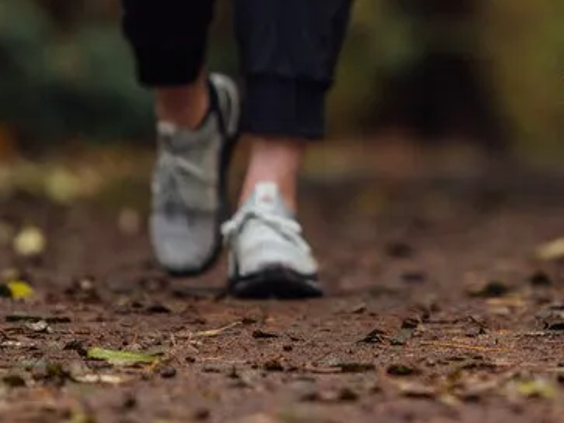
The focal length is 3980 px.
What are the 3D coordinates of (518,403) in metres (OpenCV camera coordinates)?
(0.38, 0.31, 6.33)

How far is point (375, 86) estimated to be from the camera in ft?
129

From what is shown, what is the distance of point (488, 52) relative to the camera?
33.0 metres

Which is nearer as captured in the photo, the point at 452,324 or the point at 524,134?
the point at 452,324

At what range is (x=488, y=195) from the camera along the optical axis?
67.6 ft

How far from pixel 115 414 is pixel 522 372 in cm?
104

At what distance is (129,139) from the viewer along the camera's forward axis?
26.7 meters

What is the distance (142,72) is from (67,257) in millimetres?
2487

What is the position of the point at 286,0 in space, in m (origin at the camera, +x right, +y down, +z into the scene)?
(0.01, -0.52, 9.78)

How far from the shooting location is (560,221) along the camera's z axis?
17.0 m

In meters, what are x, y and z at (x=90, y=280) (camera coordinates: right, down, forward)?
(-0.53, 0.19, 11.12)

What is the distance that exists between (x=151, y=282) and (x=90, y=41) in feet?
50.5

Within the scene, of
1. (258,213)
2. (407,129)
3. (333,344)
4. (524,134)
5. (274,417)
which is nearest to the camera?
(274,417)

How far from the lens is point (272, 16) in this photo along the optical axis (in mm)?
9787

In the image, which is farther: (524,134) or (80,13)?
(524,134)

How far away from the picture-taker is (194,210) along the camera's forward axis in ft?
35.7

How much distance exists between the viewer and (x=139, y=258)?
13.0 metres

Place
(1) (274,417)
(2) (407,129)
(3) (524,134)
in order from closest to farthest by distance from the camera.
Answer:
(1) (274,417)
(2) (407,129)
(3) (524,134)

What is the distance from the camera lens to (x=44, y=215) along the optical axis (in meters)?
16.9

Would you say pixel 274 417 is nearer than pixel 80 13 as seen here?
Yes

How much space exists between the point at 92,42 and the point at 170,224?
15.5 m

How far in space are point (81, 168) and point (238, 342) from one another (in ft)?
51.4

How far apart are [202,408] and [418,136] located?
2750 centimetres
